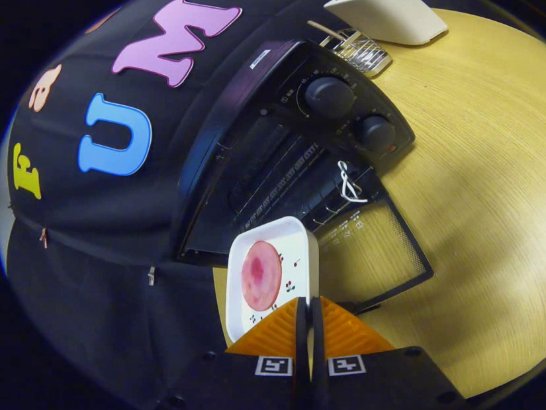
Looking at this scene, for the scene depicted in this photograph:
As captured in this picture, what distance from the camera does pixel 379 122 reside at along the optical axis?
6.17 inches

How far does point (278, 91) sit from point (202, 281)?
1.065m

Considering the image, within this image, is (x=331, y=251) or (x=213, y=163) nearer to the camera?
(x=213, y=163)

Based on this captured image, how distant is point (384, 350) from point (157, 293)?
1082mm

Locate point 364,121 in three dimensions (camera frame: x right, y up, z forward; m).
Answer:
(0.076, 0.084, 0.162)

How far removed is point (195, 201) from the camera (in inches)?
8.14

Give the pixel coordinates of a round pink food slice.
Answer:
(261, 275)

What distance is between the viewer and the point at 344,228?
278 mm

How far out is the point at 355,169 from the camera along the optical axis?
8.37 inches

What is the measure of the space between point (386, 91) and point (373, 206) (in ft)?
0.733

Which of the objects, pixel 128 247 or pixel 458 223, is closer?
pixel 458 223

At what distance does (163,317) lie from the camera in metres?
0.801

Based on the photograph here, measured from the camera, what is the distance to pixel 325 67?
0.393ft

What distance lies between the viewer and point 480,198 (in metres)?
0.132

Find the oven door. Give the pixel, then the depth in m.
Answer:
(376, 255), 0.221 m

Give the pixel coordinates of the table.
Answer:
[512, 195]

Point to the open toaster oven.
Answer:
(293, 156)

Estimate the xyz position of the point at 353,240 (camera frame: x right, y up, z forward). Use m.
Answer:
(0.101, -0.051, 0.259)

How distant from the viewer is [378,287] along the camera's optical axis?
0.673 ft

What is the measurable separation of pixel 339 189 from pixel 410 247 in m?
0.107

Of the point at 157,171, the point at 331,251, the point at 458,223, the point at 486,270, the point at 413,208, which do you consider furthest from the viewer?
the point at 157,171
